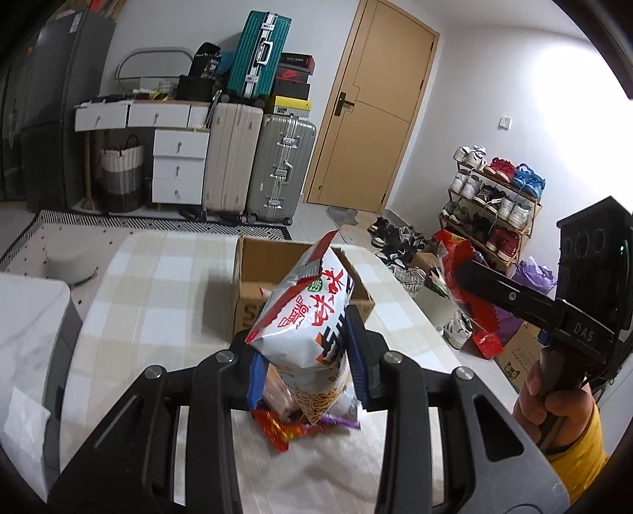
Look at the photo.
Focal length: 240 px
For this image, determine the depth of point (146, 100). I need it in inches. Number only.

49.4

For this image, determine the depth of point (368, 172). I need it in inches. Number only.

115.5

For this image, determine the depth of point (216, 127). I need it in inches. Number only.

61.5

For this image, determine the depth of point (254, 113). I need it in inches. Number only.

62.5

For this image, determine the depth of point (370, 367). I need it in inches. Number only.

3.0

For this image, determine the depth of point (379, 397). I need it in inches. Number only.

2.6

